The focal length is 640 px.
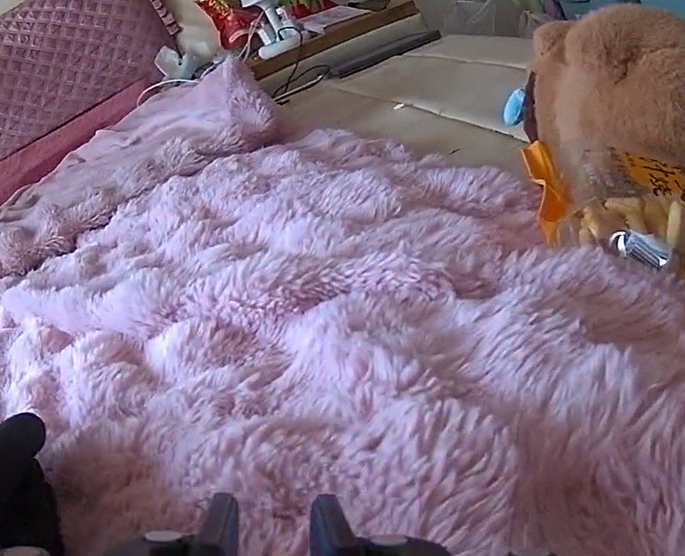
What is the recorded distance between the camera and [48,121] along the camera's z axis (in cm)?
173.9

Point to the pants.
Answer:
(3,457)

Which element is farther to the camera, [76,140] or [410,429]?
[76,140]

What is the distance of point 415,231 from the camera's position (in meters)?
0.37

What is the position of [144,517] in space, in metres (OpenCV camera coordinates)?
(-0.082, 0.099, 0.248)

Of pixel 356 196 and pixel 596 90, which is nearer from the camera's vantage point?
pixel 596 90

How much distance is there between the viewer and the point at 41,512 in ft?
0.89

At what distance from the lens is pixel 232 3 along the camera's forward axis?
1692 mm

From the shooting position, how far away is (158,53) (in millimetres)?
1794

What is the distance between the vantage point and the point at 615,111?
34.6 cm

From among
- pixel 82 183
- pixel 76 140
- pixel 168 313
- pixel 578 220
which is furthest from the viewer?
pixel 76 140

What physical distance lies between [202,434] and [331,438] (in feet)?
0.22

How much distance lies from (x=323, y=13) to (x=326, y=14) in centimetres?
1.1

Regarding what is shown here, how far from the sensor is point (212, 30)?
68.56 inches

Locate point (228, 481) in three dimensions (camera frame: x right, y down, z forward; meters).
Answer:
(-0.041, 0.074, 0.225)

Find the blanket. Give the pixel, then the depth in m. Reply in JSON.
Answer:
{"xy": [367, 380], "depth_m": 0.251}

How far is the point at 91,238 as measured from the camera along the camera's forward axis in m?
0.72

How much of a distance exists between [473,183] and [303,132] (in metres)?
0.48

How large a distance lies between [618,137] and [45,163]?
4.912 ft
